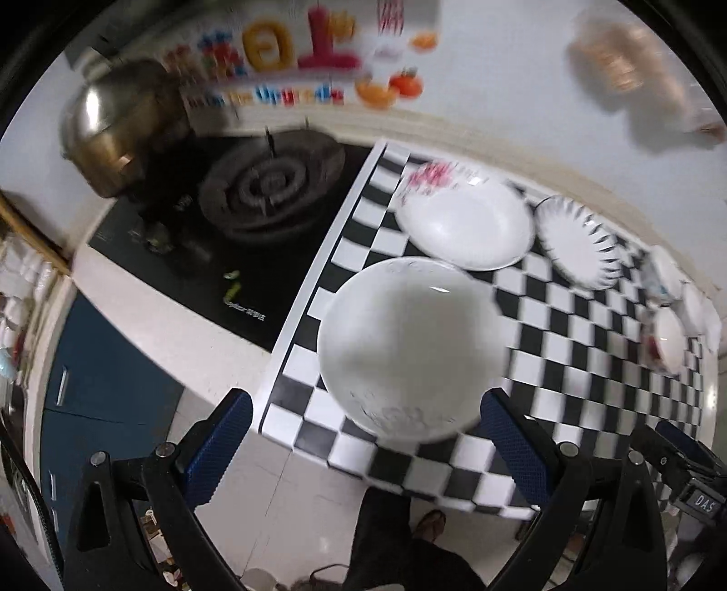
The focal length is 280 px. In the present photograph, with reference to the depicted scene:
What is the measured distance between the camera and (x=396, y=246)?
38.6 cm

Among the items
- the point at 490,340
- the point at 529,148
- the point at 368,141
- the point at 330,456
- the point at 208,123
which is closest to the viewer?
the point at 330,456

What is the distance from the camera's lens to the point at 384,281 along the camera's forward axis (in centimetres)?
35.4

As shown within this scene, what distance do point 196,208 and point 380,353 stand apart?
435 millimetres

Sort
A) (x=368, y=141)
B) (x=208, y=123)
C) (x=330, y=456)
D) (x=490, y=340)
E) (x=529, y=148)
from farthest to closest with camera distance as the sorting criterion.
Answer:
(x=208, y=123) → (x=368, y=141) → (x=529, y=148) → (x=490, y=340) → (x=330, y=456)

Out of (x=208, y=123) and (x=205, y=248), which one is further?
(x=208, y=123)

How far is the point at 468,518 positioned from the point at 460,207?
3.694 ft

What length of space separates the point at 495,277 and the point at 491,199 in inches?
6.04

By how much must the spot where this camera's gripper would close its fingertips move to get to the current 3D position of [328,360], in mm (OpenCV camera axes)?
(-42, 25, 182)

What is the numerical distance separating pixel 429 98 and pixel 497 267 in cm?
32.0

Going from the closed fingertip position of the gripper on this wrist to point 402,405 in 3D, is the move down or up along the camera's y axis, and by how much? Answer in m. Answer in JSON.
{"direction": "down", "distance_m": 0.078}

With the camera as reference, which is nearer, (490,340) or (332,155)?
(490,340)

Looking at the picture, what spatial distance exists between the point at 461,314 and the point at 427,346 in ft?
0.20

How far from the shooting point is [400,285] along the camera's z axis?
0.36 m

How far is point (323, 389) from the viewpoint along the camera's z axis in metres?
0.32

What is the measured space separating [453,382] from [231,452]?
279 millimetres

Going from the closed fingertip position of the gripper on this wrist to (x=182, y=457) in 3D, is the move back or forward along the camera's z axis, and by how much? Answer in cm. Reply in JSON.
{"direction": "back", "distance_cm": 6.8}

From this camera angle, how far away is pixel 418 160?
17.93 inches

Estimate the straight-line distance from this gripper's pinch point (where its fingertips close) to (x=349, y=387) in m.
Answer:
0.19

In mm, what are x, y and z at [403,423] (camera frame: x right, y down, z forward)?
(43, 131, 297)

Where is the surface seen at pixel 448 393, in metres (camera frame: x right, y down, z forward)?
(0.099, 0.100, 0.311)

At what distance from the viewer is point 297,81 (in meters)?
0.41

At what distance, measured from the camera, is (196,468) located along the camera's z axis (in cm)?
6.2

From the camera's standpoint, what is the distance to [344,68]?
0.37 meters

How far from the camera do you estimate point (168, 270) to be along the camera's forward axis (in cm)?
39.2

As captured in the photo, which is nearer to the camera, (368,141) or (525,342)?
(525,342)

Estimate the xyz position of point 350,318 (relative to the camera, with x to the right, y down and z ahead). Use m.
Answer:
(-0.019, 0.012, 0.344)
